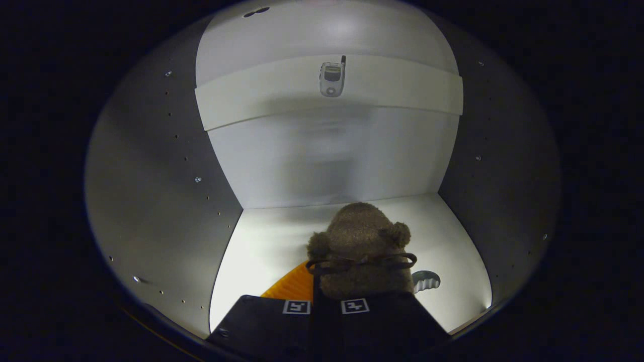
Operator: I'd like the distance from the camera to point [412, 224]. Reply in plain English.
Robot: 20.8cm or so.
